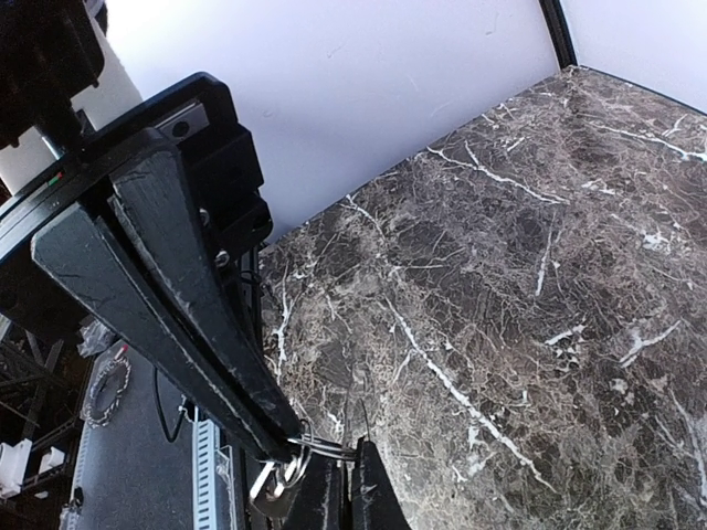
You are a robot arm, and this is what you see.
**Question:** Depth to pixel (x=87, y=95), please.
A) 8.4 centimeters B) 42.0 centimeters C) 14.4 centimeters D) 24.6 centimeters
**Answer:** A

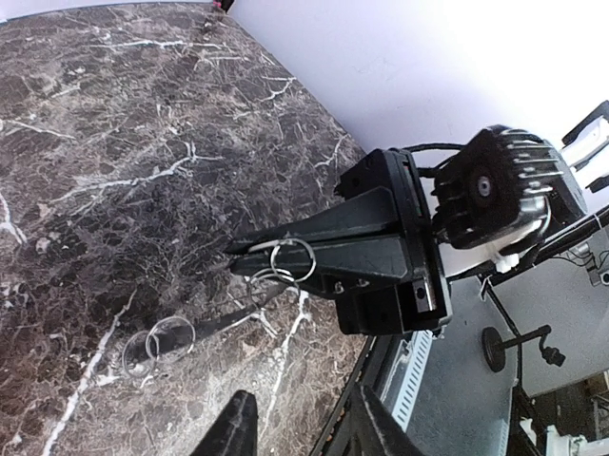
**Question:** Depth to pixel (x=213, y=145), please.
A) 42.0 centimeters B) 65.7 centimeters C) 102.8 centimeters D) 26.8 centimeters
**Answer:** A

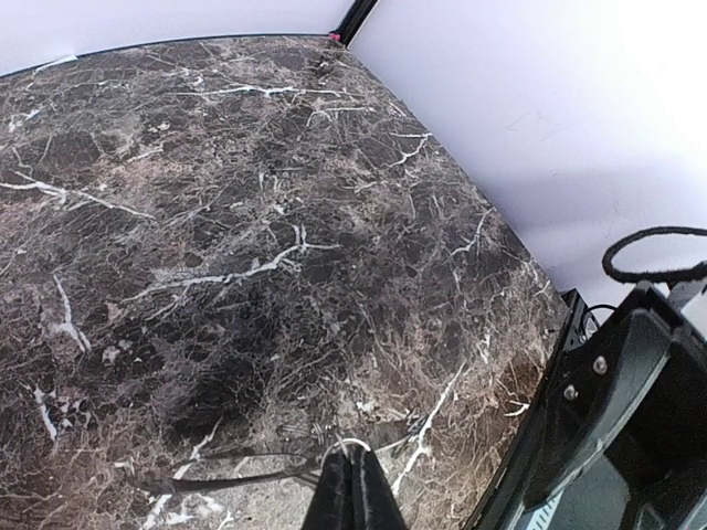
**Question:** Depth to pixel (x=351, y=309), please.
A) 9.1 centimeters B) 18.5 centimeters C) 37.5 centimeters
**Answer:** C

